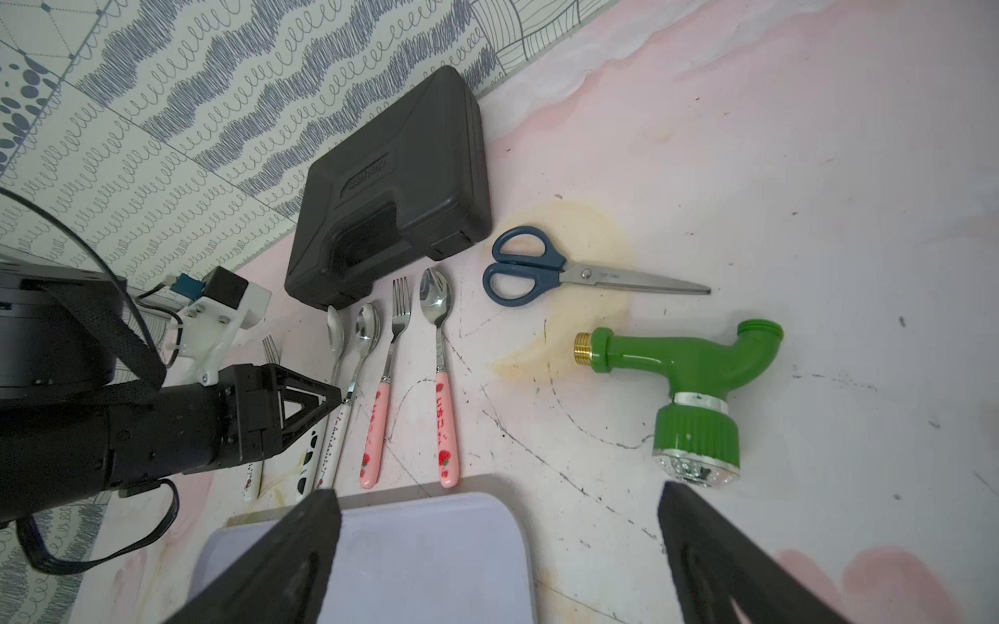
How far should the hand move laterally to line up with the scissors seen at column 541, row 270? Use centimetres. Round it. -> right by 3
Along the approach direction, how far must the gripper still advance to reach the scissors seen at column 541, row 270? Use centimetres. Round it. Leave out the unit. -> 20
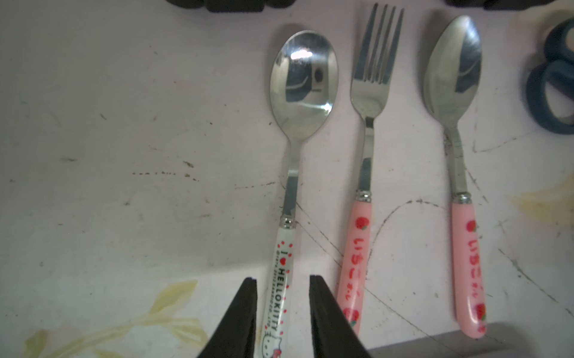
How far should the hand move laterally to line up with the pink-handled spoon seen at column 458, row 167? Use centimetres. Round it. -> right by 11
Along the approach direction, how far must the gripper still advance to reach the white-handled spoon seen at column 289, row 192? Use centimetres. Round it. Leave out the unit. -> 4
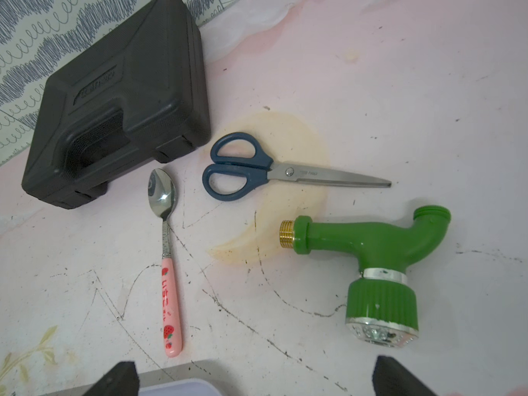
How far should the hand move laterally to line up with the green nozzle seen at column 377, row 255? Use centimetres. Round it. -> right by 8
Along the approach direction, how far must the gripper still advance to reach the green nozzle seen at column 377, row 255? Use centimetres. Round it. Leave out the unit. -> 7
